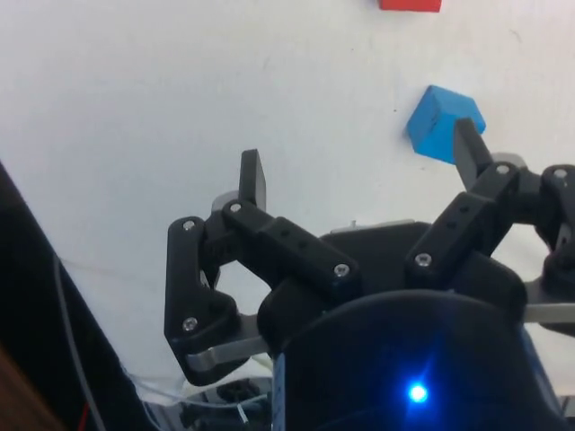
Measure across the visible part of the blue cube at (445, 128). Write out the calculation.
True size ≈ 6.9 cm
Edges: (435, 158), (457, 94)
Size in pixels = √((457 − 435)² + (158 − 94)²) = 68 px
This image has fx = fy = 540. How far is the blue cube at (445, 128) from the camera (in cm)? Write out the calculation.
Depth = focal length × true size ÷ size in pixels = 540 × 6.9 ÷ 68 = 54.8 cm
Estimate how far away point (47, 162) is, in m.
0.595
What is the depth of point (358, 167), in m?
0.597
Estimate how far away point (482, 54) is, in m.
0.512
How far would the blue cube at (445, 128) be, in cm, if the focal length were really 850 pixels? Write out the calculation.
Depth = focal length × true size ÷ size in pixels = 850 × 6.9 ÷ 68 = 86.2 cm
